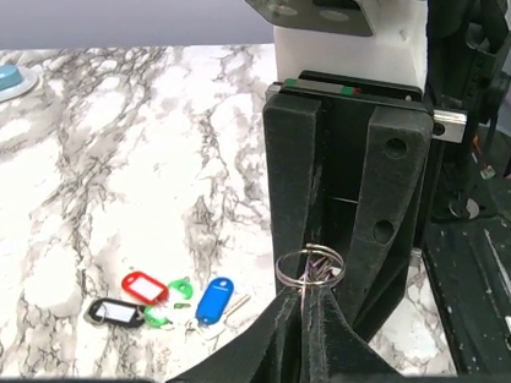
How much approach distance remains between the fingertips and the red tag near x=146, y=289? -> 0.149m.
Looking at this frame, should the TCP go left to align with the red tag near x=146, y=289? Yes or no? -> Yes.
